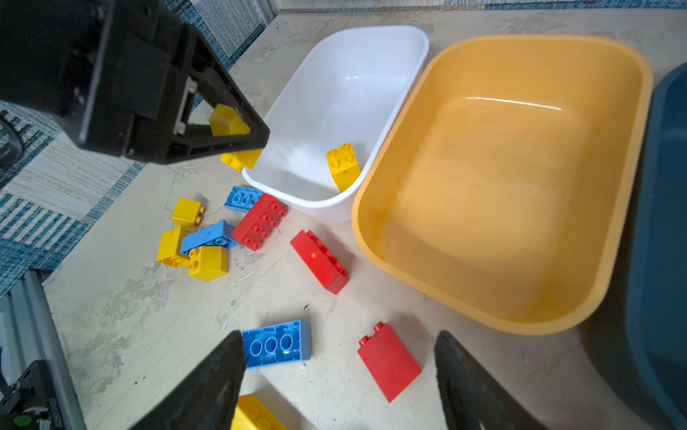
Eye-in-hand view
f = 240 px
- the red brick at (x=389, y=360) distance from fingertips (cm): 11.2
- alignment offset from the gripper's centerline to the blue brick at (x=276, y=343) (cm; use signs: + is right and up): -6.3, -12.2
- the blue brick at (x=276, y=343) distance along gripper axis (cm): 9.4
